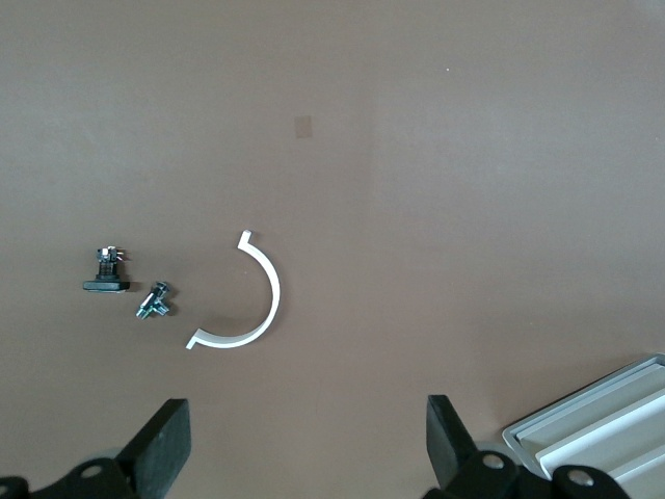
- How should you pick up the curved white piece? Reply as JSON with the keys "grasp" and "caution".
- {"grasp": "close the fingers across the narrow width of the strip near the middle of its curve", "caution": "grip gently, since it is thin and could bend or tip, and avoid knocking the small dark parts to its left"}
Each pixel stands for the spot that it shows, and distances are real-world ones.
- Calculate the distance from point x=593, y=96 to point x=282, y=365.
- About 59.9 centimeters
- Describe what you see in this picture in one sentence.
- Two small dark fittings with shiny metal parts and a curved white strip lie on a plain brownish surface, with a pale grey-rimmed tray or bin partly in view at the lower right and two black gripper fingers at the bottom edge.
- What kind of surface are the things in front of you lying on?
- A plain, smooth brownish-grey surface
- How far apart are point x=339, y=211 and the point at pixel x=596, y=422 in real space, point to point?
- About 47.2 centimeters
